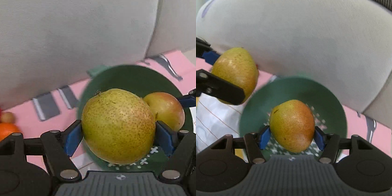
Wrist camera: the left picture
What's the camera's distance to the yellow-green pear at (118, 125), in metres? around 0.112 m
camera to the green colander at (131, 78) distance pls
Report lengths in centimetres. around 27.4 cm
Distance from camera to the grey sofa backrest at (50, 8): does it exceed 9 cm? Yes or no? yes
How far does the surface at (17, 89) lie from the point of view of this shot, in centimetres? around 25.2 cm
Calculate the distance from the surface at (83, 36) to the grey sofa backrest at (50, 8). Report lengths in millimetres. around 72 mm
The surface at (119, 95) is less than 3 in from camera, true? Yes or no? no
